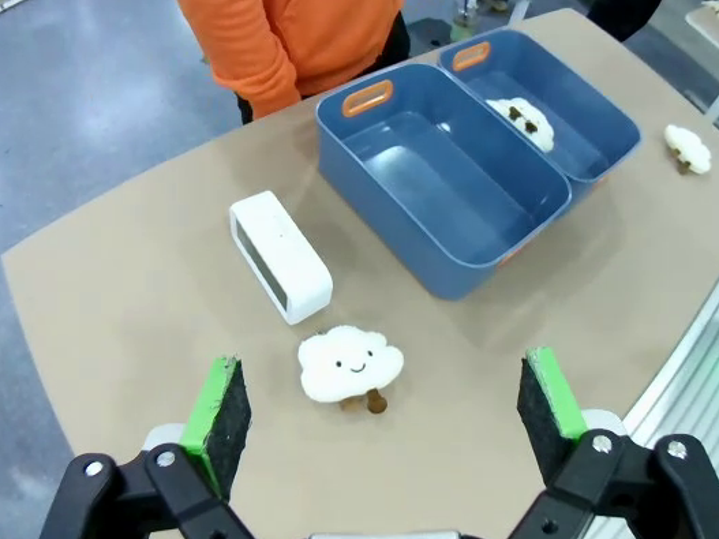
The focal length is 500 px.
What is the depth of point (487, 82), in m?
0.769
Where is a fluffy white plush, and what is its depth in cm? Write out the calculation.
Location: (347, 362)
Edges: (301, 373), (396, 349)
Size in the image = sqrt((396 - 301)^2 + (373 - 349)^2) = 98 px
Actual size ≈ 9.6 cm
Depth = focal length * actual size / size in the image = 500 * 9.6 / 98 = 49.0 cm
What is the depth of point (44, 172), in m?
1.581
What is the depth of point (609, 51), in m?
0.938
